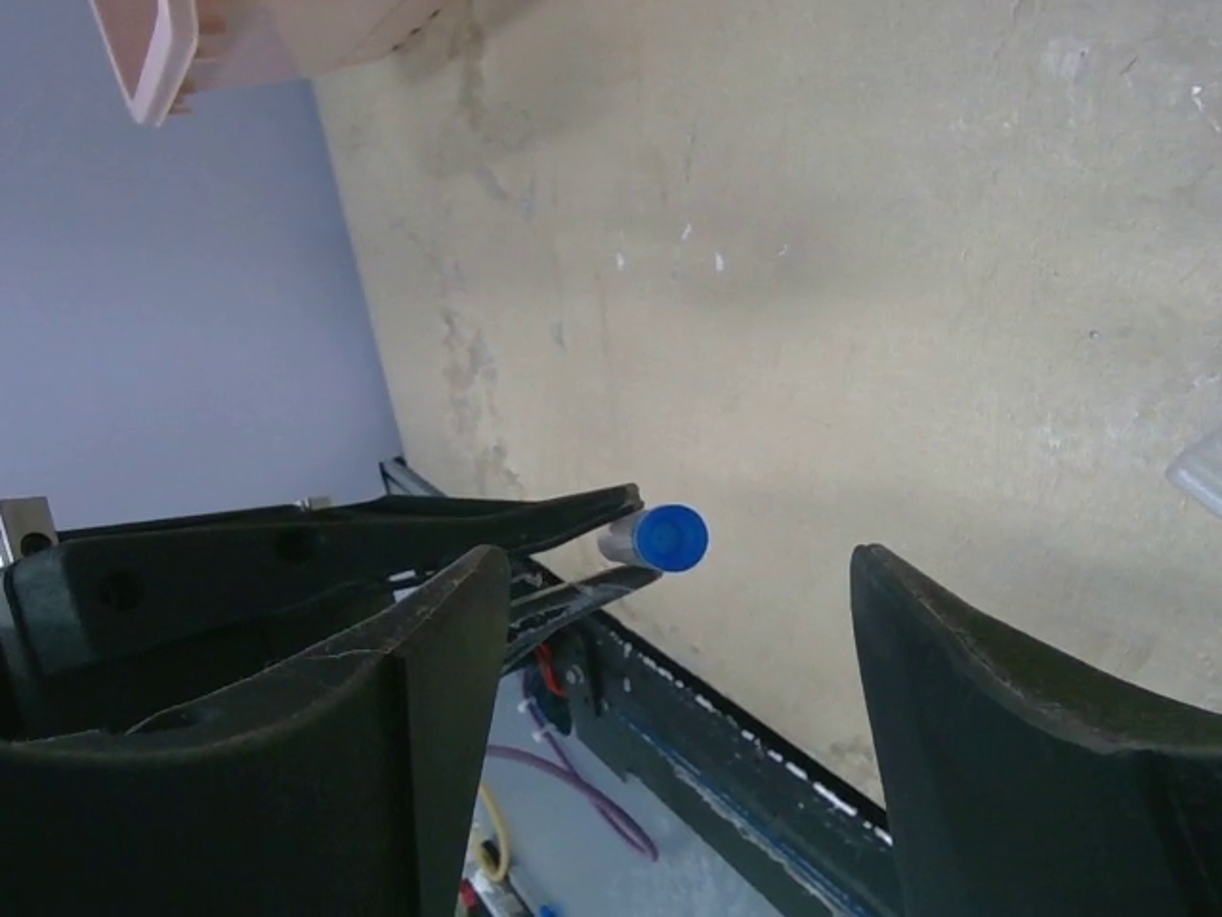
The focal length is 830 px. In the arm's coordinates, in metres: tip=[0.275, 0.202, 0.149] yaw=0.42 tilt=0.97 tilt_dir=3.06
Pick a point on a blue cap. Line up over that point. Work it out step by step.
Blue cap: pixel (673, 537)
Where the gripper would land: (1085, 379)
Offset right in the image ≈ -0.008 m
Offset up in the image ≈ -0.002 m
Image right, in the arm's axes = (cos(yaw), sin(yaw)) = (cos(0.42), sin(0.42)) = (0.913, 0.408)
Image up, in the arm's axes = (-sin(yaw), cos(yaw)) = (-0.408, 0.913)
Move = offset right · image right + offset up · image up = -0.008 · (0.913, 0.408) + (-0.002) · (-0.408, 0.913) = (-0.006, -0.005) m
Target = tip + move = (0.275, 0.202) + (-0.006, -0.005) = (0.269, 0.197) m
Length of the move = √((-0.006)² + (-0.005)²) = 0.008 m
Lined up already (within 0.02 m)? 0.008 < 0.02, so yes
